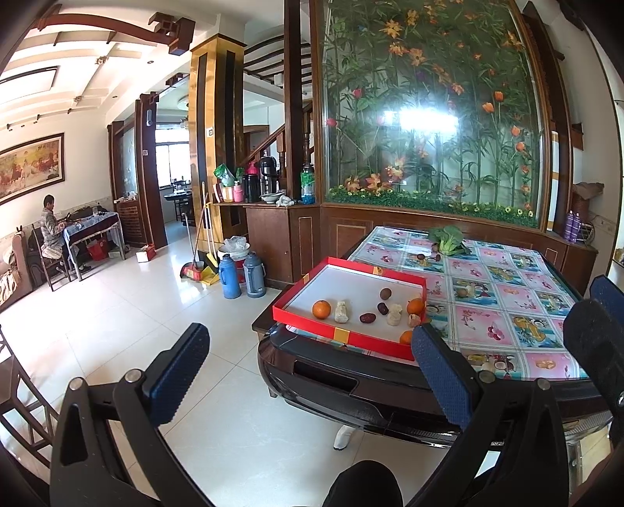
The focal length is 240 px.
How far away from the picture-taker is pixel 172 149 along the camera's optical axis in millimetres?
4274

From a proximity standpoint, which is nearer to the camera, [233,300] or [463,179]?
[463,179]

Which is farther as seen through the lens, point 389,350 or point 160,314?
point 160,314

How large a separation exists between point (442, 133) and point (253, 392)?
195.1 cm

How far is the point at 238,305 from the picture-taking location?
1805 mm

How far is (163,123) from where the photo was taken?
3821mm

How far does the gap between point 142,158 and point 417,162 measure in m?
3.505

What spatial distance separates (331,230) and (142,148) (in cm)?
306.5

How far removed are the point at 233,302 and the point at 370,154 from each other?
154.0cm

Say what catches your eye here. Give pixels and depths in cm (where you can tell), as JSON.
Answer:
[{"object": "green leafy vegetable", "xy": [447, 239], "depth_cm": 71.1}, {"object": "red tray", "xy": [307, 315]}, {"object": "table", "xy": [507, 312], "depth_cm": 39.9}, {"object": "person", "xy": [51, 238]}]

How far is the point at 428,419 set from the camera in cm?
24.4

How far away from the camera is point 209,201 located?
6.847ft

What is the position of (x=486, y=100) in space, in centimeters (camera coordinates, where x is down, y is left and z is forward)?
(-108.2, -122.1, 104.0)

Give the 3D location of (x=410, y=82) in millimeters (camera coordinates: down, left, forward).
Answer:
(-1228, -707, 1241)

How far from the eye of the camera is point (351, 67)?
1357 millimetres

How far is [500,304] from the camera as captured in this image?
0.430 meters

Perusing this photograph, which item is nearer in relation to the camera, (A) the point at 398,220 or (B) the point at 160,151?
(A) the point at 398,220

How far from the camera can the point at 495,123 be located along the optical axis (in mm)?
1084
